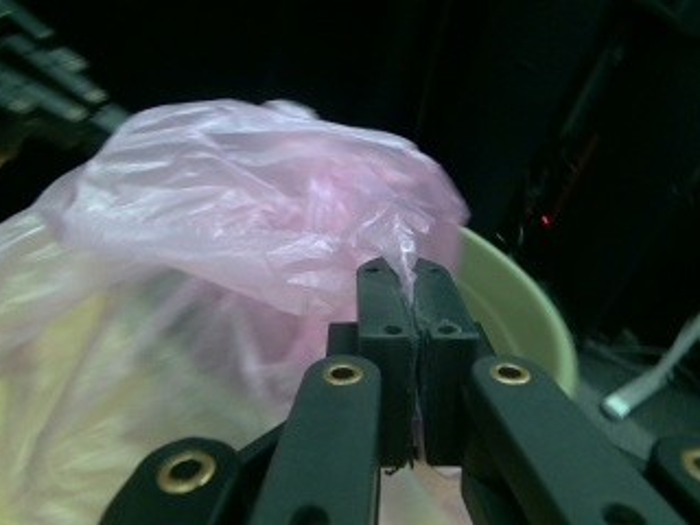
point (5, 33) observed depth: 0.24 m.
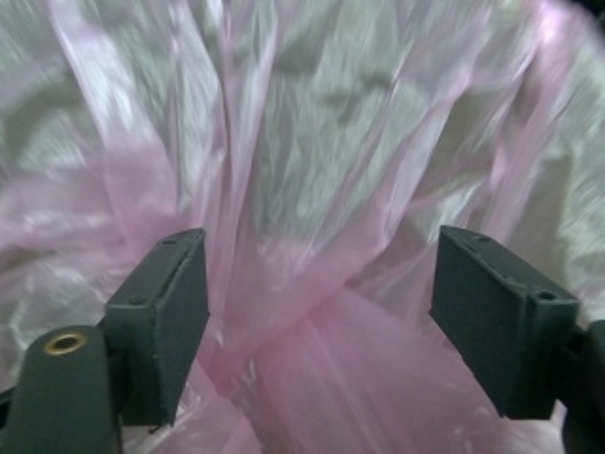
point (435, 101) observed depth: 0.12 m.
